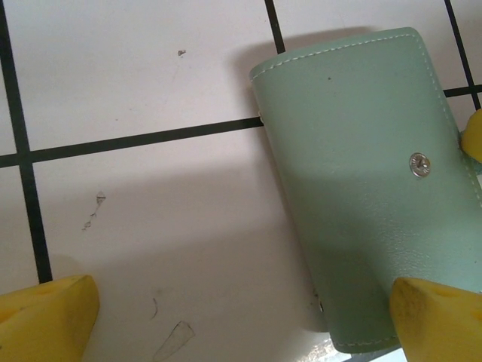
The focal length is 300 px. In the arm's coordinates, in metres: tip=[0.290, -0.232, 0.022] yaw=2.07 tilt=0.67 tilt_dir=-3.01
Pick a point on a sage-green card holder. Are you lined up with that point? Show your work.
Sage-green card holder: at (382, 188)
Where the gripper would land, going straight down: (232, 283)
Offset right in the picture: about 0.049 m
Offset up in the picture: about 0.034 m
Picture right, in the arm's axes = (cos(yaw), sin(yaw)) = (cos(2.07), sin(2.07)) = (-0.479, 0.878)
Picture up, in the arm's axes = (-sin(yaw), cos(yaw)) = (-0.878, -0.479)
Move = offset right * picture right + offset up * picture up = 0.049 * (-0.479, 0.878) + 0.034 * (-0.878, -0.479) = (-0.053, 0.027) m
Goal = tip + move = (0.290, -0.232) + (-0.053, 0.027) = (0.237, -0.205) m
Distance to move = sqrt((-0.053)^2 + 0.027^2) = 0.059 m
Lined up (within 0.02 m)? 0.059 >= 0.02, so no
